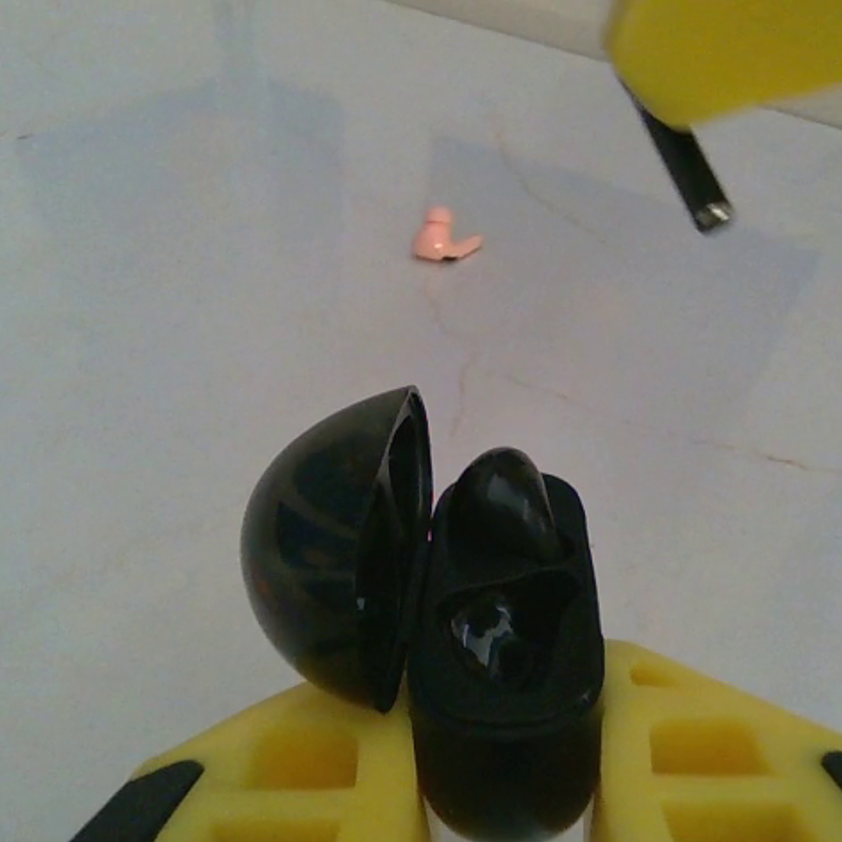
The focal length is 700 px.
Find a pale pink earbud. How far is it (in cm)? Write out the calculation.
Pixel: (434, 245)
Opposite edges: (422, 227), (473, 253)
Size in pixels = sqrt((473 - 422)**2 + (253 - 227)**2) = 57 px
Physical size ~ 2.5 cm
Depth = focal length * physical size / size in pixels = 700 * 2.5 / 57 = 30.7 cm
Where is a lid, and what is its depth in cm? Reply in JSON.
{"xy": [334, 530], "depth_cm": 7.0}
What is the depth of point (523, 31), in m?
0.654
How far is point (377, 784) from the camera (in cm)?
6.1
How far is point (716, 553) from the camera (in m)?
0.197
